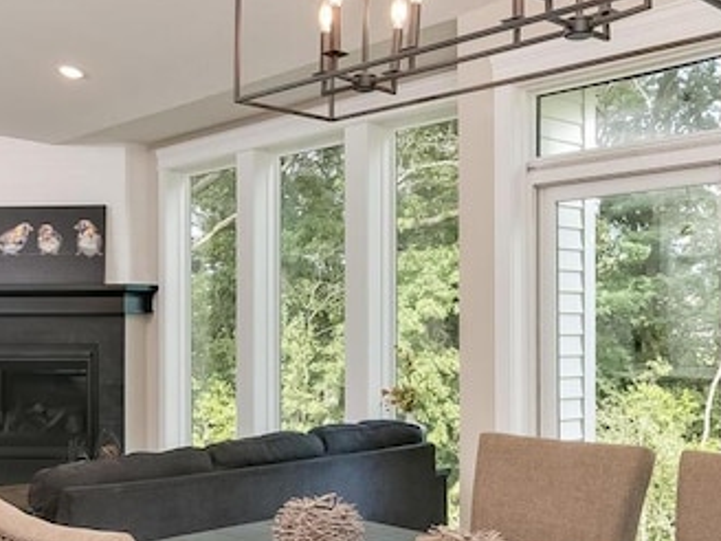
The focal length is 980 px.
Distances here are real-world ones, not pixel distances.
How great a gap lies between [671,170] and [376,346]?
7.01 ft

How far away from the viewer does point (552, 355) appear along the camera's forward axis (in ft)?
14.2

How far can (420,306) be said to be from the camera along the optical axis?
5.51 m

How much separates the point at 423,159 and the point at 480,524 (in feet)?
10.3

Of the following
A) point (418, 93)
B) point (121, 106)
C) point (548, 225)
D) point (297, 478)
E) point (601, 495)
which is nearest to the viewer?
point (601, 495)

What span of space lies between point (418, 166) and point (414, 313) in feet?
2.74

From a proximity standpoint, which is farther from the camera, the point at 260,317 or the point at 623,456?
the point at 260,317

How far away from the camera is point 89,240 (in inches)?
285

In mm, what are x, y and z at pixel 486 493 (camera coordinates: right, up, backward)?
(355, -631, -2755)

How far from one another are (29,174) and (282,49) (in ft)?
10.3

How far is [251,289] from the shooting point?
21.0 feet

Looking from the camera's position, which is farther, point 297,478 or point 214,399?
point 214,399

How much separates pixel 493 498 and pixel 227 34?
3237 mm

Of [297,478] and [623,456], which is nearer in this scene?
[623,456]

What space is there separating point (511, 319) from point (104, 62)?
2.97 m

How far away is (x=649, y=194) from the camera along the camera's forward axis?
13.5 ft

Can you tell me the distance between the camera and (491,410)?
4383mm

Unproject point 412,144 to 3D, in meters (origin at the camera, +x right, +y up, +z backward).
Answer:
(0.29, 0.72, -5.66)

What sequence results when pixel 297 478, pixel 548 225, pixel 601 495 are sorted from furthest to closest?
1. pixel 548 225
2. pixel 297 478
3. pixel 601 495

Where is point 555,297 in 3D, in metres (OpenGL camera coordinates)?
(0.85, -0.13, -4.37)

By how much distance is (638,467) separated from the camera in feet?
8.24

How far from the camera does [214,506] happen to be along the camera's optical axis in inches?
133

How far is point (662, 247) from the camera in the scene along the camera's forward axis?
160 inches
